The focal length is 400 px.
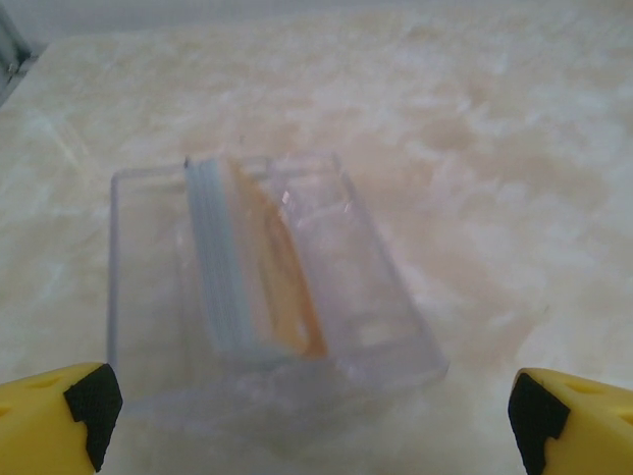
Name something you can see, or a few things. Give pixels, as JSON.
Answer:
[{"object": "clear plastic box", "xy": [386, 309]}]

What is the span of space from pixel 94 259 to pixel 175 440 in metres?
0.116

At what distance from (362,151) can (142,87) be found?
0.204m

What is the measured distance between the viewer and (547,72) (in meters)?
0.310

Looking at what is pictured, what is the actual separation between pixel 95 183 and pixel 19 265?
6.8 cm

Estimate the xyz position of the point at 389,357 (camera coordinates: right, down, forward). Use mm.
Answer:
(33, 53, 179)

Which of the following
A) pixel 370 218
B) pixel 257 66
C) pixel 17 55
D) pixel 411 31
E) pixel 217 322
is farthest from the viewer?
pixel 17 55

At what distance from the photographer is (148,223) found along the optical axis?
237mm

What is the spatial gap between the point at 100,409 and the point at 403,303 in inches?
5.54

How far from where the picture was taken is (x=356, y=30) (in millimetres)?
373

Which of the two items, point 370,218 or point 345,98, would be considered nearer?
point 370,218

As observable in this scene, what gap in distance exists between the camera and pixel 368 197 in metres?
0.240

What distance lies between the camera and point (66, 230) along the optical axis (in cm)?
23.8

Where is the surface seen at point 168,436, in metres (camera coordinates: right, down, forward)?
(-0.061, 0.083, 0.163)

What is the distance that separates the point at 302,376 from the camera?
0.576 ft

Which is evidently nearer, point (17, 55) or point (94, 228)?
point (94, 228)

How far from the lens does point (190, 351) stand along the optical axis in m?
0.186

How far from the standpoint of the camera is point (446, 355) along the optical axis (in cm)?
17.8
